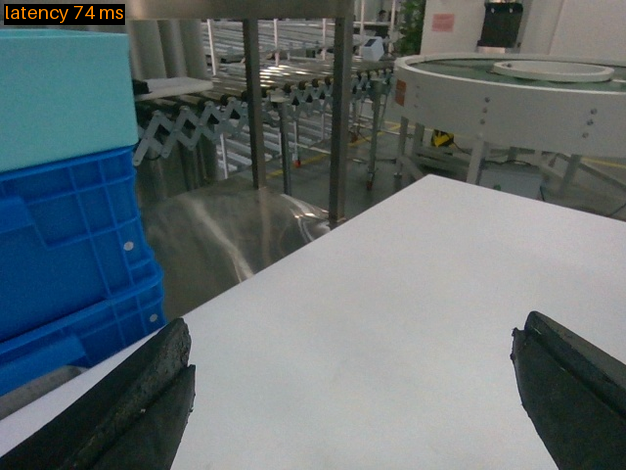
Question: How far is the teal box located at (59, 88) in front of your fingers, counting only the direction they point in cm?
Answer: Approximately 28.5cm.

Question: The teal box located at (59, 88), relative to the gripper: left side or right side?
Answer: Left.

